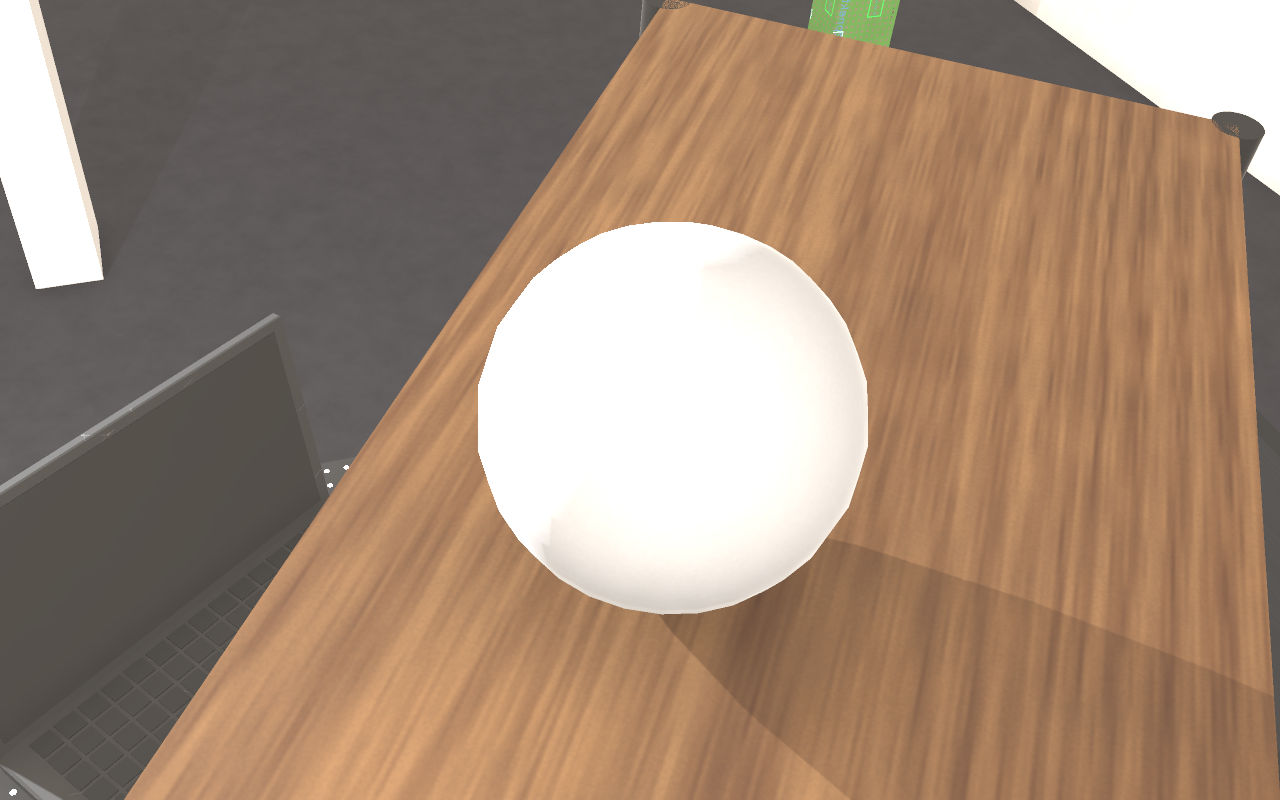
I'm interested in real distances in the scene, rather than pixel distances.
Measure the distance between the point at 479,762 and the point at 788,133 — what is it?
0.21 meters

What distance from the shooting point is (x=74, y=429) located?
7.288ft

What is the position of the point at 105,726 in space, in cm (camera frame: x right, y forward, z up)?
(-36.8, 87.6, -22.5)

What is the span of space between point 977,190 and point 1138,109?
0.07 m

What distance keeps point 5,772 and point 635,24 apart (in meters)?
2.91

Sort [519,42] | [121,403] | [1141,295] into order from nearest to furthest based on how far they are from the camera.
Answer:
[1141,295]
[121,403]
[519,42]

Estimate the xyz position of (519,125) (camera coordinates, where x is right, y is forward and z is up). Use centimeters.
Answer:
(-28.8, 303.7, 65.5)

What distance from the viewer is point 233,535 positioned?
37.80 inches

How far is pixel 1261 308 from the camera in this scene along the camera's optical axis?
275.5 cm

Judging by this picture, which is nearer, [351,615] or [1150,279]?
[351,615]

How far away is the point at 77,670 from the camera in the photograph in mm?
881

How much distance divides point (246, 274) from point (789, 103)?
2357 mm

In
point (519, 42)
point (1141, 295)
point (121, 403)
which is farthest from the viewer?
point (519, 42)

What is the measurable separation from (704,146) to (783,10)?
11.196 ft

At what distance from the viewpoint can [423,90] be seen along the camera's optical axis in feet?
10.22

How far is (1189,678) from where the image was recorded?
9.02 inches

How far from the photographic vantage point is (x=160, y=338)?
7.890 ft

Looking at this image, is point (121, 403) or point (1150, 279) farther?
point (121, 403)

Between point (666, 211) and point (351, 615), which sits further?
point (666, 211)

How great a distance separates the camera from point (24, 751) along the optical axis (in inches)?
33.81

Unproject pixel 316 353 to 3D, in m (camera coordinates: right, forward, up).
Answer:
(-0.613, 2.410, 0.088)

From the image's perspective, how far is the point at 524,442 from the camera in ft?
0.64

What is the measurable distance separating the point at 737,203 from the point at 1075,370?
93mm
